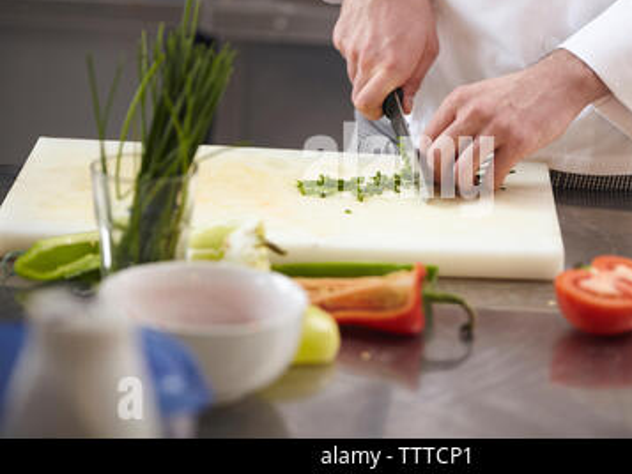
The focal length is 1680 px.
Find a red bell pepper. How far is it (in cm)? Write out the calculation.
Position in the image: (376, 294)
Edges: (275, 267), (475, 315)
Apparent span = √((475 - 275)² + (315 - 267)²) = 206 px
Physical span ≈ 15.5 cm
Distance = focal length × physical span / apparent span = 1680 × 15.5 / 206 = 126.4 cm
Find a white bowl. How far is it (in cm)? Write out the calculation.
Position in the image: (218, 317)
Edges: (110, 276), (296, 349)
Apparent span = √((296 - 110)² + (349 - 276)²) = 200 px
Physical span ≈ 13.7 cm
Distance = focal length × physical span / apparent span = 1680 × 13.7 / 200 = 115.1 cm
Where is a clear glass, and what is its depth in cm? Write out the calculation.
Position in the image: (140, 213)
Edges: (119, 156), (156, 260)
Apparent span = √((156 - 119)² + (260 - 156)²) = 110 px
Physical span ≈ 8.1 cm
Distance = focal length × physical span / apparent span = 1680 × 8.1 / 110 = 123.7 cm
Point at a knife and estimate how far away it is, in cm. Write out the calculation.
Position in the image: (408, 142)
Edges: (390, 94), (429, 198)
Apparent span = √((429 - 390)² + (198 - 94)²) = 111 px
Physical span ≈ 10.8 cm
Distance = focal length × physical span / apparent span = 1680 × 10.8 / 111 = 163.5 cm
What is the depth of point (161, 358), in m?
1.058
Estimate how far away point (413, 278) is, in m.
1.266
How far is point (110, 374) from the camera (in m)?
1.001
